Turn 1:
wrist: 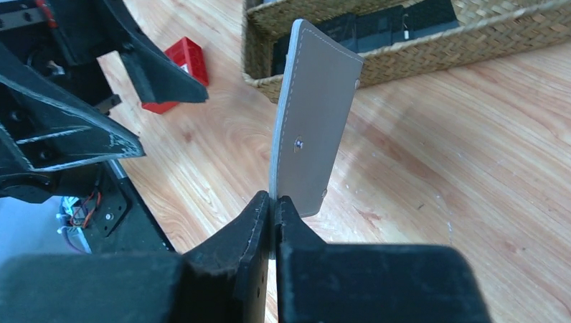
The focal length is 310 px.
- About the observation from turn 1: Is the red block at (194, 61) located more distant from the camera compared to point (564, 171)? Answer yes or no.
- Yes.
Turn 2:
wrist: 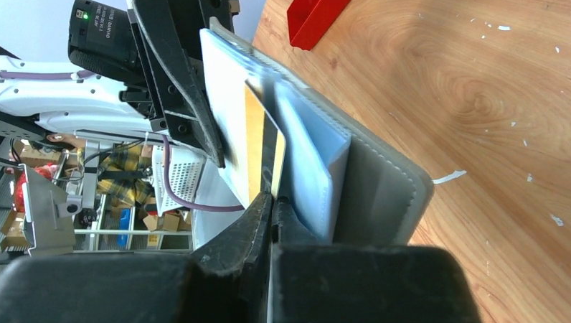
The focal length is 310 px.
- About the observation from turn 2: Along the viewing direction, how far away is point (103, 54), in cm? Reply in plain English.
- The z-distance from the camera to point (103, 54) is 26.7 cm.
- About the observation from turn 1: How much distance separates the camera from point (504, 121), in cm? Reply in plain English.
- The distance between the lens and point (504, 121) is 25.7 cm.
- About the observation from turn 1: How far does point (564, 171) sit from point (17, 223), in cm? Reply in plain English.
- The real-world distance between point (17, 223) and point (564, 171) is approximately 82.1 cm.
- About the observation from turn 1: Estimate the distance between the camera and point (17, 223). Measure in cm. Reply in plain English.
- The image puts point (17, 223) at a depth of 58.9 cm.
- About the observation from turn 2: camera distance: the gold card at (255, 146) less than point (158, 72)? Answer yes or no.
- Yes.
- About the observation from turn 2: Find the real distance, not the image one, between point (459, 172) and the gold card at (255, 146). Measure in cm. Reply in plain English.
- The real-world distance between point (459, 172) and the gold card at (255, 146) is approximately 15.7 cm.
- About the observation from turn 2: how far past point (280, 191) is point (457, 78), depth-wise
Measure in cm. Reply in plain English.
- Relative to the camera, point (457, 78) is deeper than point (280, 191) by 9.4 cm.
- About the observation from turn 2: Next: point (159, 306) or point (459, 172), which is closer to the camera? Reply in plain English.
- For point (159, 306) versus point (459, 172), closer to the camera is point (159, 306).
